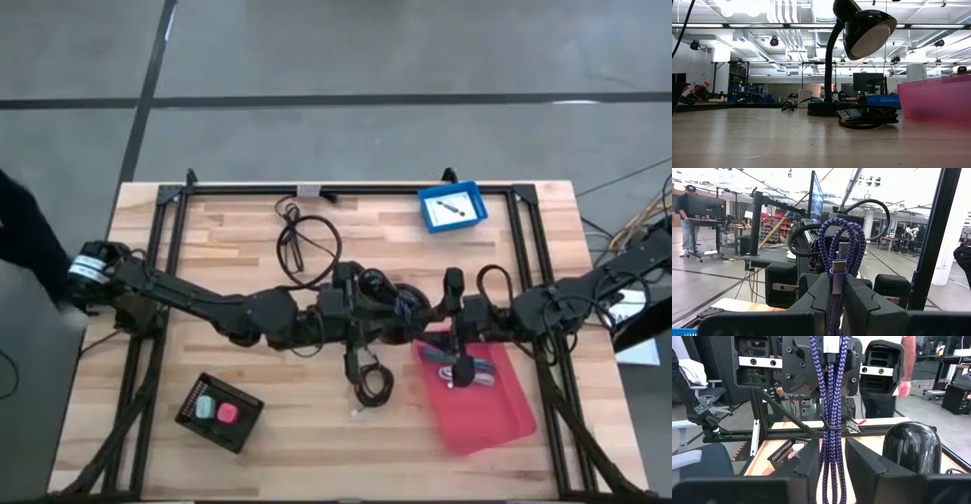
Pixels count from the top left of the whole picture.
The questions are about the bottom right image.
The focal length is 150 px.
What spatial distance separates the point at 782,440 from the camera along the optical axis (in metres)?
0.697

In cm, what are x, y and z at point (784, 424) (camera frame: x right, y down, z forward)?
(-20.4, 3.0, 83.5)

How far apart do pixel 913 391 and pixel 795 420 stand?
464.9 centimetres

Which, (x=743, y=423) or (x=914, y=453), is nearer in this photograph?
(x=914, y=453)

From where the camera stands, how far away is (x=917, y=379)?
4.795 metres

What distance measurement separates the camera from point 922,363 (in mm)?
4591

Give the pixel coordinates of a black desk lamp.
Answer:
(910, 445)

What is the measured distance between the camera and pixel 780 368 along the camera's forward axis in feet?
0.552

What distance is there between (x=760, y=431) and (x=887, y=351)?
633mm

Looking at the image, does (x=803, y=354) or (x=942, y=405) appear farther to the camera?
(x=942, y=405)

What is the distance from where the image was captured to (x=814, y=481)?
0.070 metres

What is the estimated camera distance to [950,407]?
9.932 ft

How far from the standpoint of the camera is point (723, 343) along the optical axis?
3.034m

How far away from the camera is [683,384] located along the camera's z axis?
0.594 meters

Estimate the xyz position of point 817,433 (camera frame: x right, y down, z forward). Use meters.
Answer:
(-0.017, 0.065, 0.698)

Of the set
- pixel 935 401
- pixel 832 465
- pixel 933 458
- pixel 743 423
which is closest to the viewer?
pixel 832 465

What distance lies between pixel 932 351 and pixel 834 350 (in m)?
5.692

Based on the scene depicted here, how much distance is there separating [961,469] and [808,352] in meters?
0.636

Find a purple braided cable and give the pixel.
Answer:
(831, 406)

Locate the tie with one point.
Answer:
(831, 427)
